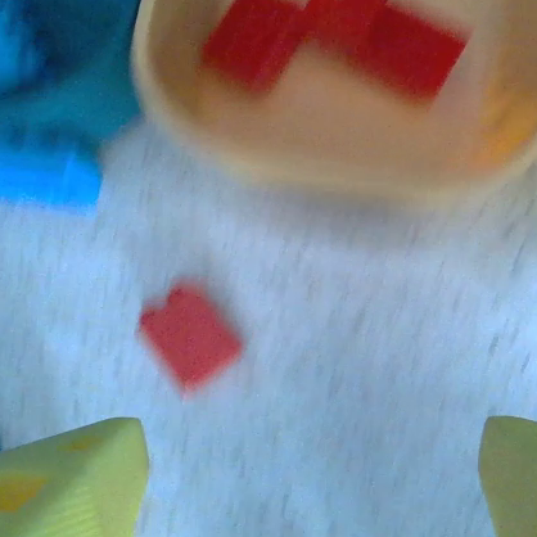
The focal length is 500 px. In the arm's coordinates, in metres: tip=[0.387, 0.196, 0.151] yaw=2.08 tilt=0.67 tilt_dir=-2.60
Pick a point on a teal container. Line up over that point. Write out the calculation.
Teal container: at (85, 22)
Going straight down, the gripper lands at: (321, 395)
Error right in the picture ≈ -0.120 m
Error up in the picture ≈ 0.191 m
Picture right, in the arm's axes = (cos(yaw), sin(yaw)) = (cos(2.08), sin(2.08)) = (-0.487, 0.873)
Picture up, in the arm's axes = (-sin(yaw), cos(yaw)) = (-0.873, -0.487)
Move = error right × picture right + error up × picture up = -0.120 × (-0.487, 0.873) + 0.191 × (-0.873, -0.487) = (-0.108, -0.198) m
New position = tip + move = (0.387, 0.196) + (-0.108, -0.198) = (0.279, -0.002) m
Length of the move = √((-0.108)² + (-0.198)²) = 0.226 m
Lined up before the move (within 0.02 m)? 0.226 ≥ 0.02, so no
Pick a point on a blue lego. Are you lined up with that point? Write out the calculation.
Blue lego: at (4, 57)
Going straight down, the gripper lands at: (321, 395)
Error right in the picture ≈ -0.141 m
Error up in the picture ≈ 0.152 m
Picture right, in the arm's axes = (cos(yaw), sin(yaw)) = (cos(2.08), sin(2.08)) = (-0.487, 0.873)
Picture up, in the arm's axes = (-sin(yaw), cos(yaw)) = (-0.873, -0.487)
Move = error right × picture right + error up × picture up = -0.141 × (-0.487, 0.873) + 0.152 × (-0.873, -0.487) = (-0.064, -0.197) m
New position = tip + move = (0.387, 0.196) + (-0.064, -0.197) = (0.323, -0.001) m
Length of the move = √((-0.064)² + (-0.197)²) = 0.207 m
Lined up (within 0.02 m)? 0.207 ≥ 0.02, so no
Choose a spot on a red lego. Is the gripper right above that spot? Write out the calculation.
Red lego: at (188, 333)
Going straight down, the gripper lands at: (321, 395)
Error right in the picture ≈ -0.058 m
Error up in the picture ≈ 0.028 m
Picture right, in the arm's axes = (cos(yaw), sin(yaw)) = (cos(2.08), sin(2.08)) = (-0.487, 0.873)
Picture up, in the arm's axes = (-sin(yaw), cos(yaw)) = (-0.873, -0.487)
Move = error right × picture right + error up × picture up = -0.058 × (-0.487, 0.873) + 0.028 × (-0.873, -0.487) = (0.004, -0.064) m
New position = tip + move = (0.387, 0.196) + (0.004, -0.064) = (0.391, 0.132) m
Length of the move = √(0.004² + (-0.064)²) = 0.064 m
Lined up (within 0.02 m)? 0.064 ≥ 0.02, so no
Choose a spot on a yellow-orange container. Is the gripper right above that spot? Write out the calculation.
Yellow-orange container: at (330, 129)
Going straight down, the gripper lands at: (321, 395)
Error right in the picture ≈ 0.008 m
Error up in the picture ≈ 0.126 m
Picture right, in the arm's axes = (cos(yaw), sin(yaw)) = (cos(2.08), sin(2.08)) = (-0.487, 0.873)
Picture up, in the arm's axes = (-sin(yaw), cos(yaw)) = (-0.873, -0.487)
Move = error right × picture right + error up × picture up = 0.008 × (-0.487, 0.873) + 0.126 × (-0.873, -0.487) = (-0.114, -0.054) m
New position = tip + move = (0.387, 0.196) + (-0.114, -0.054) = (0.273, 0.142) m
Length of the move = √((-0.114)² + (-0.054)²) = 0.126 m
Lined up (within 0.02 m)? 0.126 ≥ 0.02, so no
